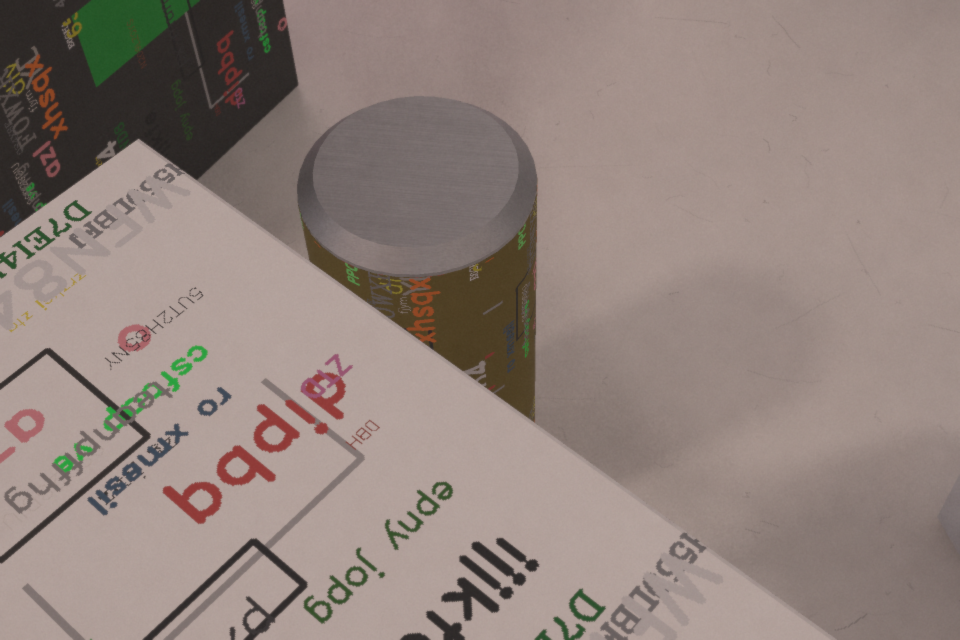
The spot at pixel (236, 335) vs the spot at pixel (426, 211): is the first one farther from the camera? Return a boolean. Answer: False
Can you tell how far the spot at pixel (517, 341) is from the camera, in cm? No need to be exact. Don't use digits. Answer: Thirty-one centimetres.
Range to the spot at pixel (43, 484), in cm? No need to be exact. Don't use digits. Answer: Fifteen centimetres.
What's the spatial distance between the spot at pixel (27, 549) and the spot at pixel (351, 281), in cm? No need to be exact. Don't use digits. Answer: Fifteen centimetres.
